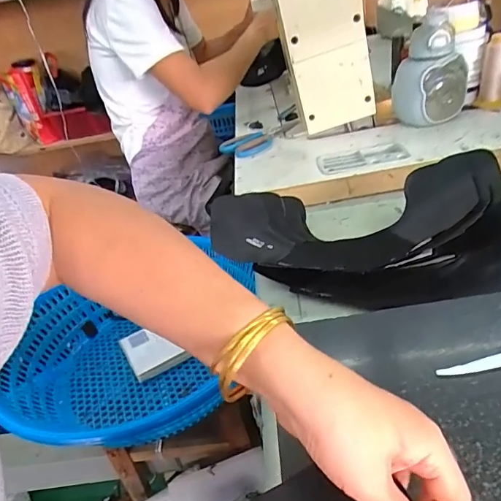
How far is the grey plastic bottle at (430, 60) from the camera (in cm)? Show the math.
Endpoints: (429, 9), (429, 126)
True size: about 20.7 cm
Size in pixels = 126 - 9 = 117 px
Focal length: about 430 px
Depth = focal length * true size / size in pixels = 430 * 20.7 / 117 = 76.1 cm
